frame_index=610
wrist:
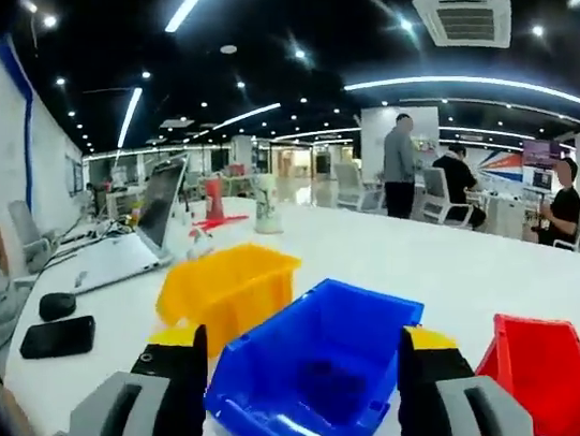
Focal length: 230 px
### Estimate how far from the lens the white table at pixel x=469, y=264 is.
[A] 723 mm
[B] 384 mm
[B]

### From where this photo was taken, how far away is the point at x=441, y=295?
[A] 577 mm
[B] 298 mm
[B]

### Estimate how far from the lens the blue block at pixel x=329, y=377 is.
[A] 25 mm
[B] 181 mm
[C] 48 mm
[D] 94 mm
[B]

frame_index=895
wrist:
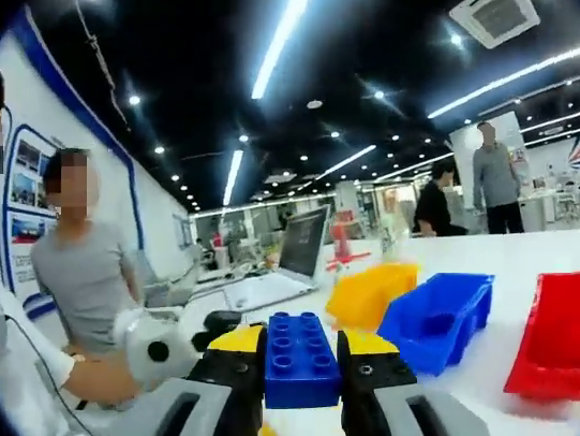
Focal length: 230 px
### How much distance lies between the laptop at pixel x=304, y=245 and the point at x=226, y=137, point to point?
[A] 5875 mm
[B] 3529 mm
[B]

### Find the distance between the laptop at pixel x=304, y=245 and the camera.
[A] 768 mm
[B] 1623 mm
[A]

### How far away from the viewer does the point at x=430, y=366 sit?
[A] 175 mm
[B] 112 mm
[A]

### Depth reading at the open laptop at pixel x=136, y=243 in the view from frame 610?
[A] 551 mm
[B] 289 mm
[A]

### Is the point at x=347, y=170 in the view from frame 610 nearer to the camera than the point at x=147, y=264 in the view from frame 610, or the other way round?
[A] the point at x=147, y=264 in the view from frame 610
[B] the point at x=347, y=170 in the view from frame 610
[A]

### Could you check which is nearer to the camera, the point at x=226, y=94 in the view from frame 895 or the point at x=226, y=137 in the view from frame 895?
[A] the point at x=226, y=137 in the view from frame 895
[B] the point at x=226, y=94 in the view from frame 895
[B]

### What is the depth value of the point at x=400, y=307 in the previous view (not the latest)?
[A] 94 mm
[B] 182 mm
[B]

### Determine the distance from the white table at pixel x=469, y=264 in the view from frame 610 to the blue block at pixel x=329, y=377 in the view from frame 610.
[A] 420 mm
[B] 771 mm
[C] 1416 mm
[A]

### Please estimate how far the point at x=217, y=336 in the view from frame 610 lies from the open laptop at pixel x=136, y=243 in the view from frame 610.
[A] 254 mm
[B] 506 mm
[B]

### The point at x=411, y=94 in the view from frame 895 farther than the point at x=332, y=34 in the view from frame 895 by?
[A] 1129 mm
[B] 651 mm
[A]

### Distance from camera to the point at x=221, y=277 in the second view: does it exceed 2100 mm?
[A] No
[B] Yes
[A]

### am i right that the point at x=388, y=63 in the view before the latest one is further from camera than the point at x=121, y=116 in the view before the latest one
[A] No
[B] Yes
[A]

